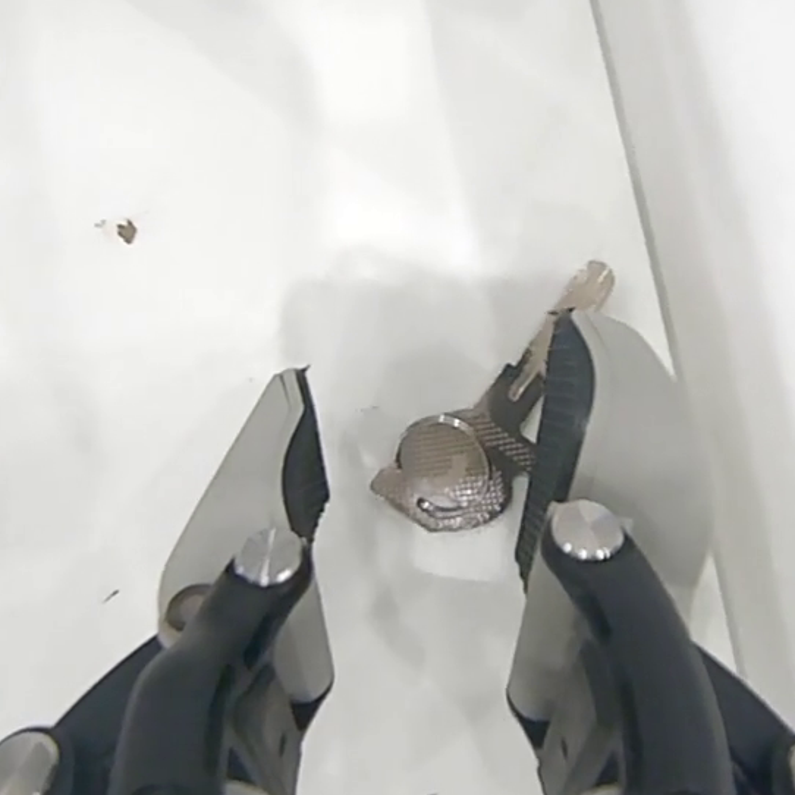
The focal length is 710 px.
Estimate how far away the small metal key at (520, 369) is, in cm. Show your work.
Real size: about 6.1 cm
Endpoints: (418, 525), (593, 261)
Size in pixels = sqrt((593 - 418)^2 + (525 - 261)^2) = 317 px
Depth = focal length * real size / size in pixels = 710 * 6.1 / 317 = 13.7 cm
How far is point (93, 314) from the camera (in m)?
0.15
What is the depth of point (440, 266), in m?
0.14
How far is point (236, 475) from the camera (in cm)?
10.2
